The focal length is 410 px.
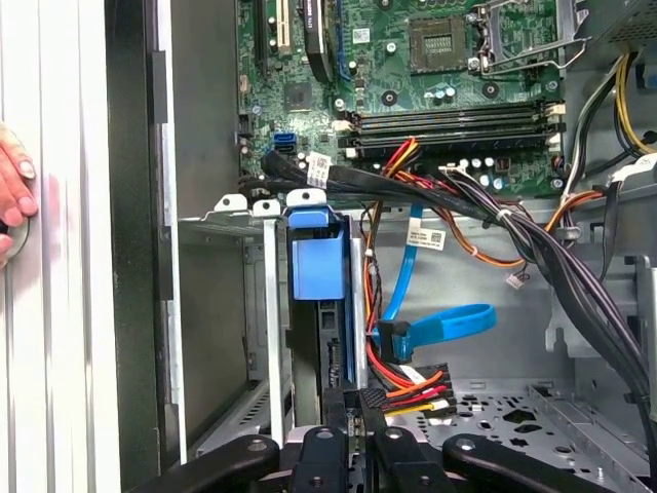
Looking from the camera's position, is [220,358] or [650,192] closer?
[650,192]

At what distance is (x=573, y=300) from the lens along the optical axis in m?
0.20

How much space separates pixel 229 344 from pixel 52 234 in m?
0.21

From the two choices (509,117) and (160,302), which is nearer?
(160,302)

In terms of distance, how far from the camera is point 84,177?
364mm

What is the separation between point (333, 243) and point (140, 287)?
0.271ft

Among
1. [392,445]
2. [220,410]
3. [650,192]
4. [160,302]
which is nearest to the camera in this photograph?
[392,445]

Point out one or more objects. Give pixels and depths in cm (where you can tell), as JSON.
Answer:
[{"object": "disk", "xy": [314, 263], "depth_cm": 17.7}, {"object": "blue cable", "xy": [448, 320]}]

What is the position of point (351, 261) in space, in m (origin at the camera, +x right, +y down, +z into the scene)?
(0.012, 0.005, 0.186)

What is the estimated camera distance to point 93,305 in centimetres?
36.2

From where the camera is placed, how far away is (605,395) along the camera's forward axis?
0.26 m

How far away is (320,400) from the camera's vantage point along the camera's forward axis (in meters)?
0.18

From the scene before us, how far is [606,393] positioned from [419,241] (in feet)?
0.50

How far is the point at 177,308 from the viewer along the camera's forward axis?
17.4 centimetres

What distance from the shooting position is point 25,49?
1.224 ft

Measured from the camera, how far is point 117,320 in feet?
0.56

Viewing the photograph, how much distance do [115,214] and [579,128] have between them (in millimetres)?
304

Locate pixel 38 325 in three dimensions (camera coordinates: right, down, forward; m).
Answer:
(-0.264, 0.068, 0.370)
